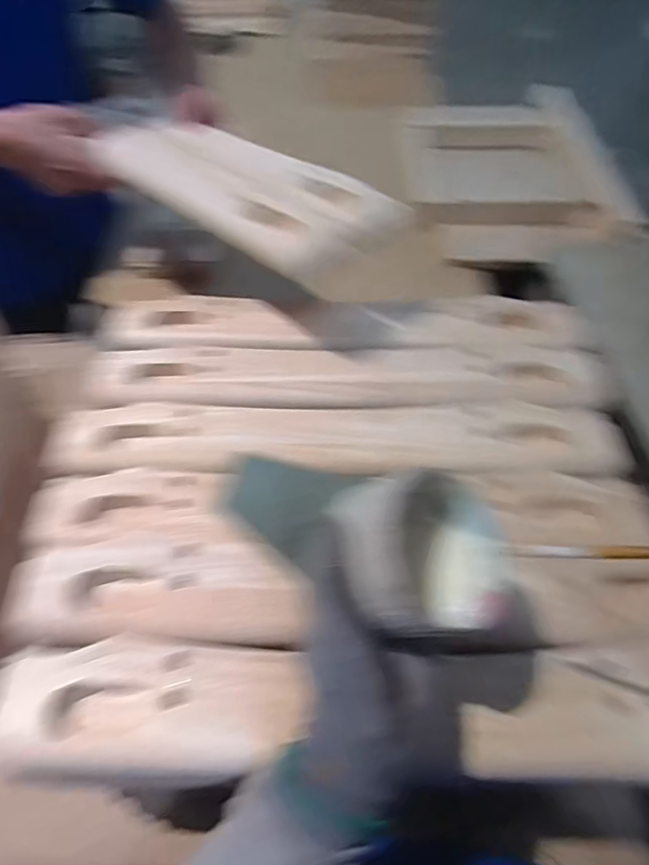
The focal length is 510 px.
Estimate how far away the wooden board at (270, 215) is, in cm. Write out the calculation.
Edges: (112, 128), (358, 255)
Actual size: about 28.4 cm
Size in pixels = sqrt((358 - 112)^2 + (255 - 128)^2) = 277 px
Distance = focal length * actual size / size in pixels = 510 * 28.4 / 277 = 52.3 cm
